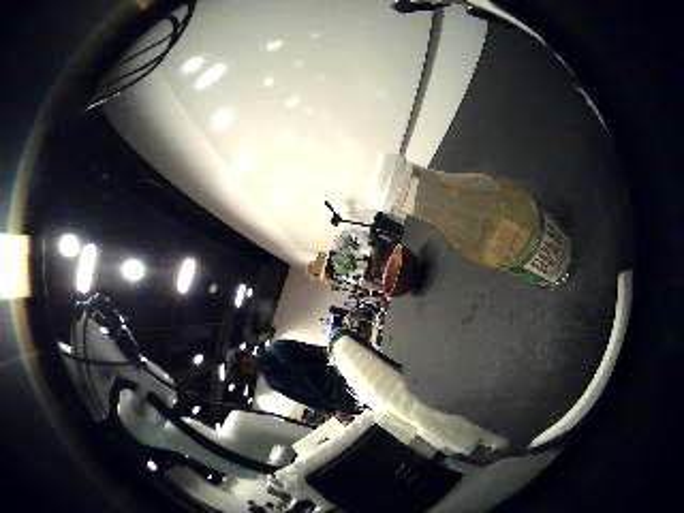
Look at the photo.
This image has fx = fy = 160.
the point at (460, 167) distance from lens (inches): 14.8
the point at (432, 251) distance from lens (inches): 18.9
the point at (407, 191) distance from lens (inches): 3.6
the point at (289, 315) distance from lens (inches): 241.0
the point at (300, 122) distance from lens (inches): 25.5
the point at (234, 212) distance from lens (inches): 85.9
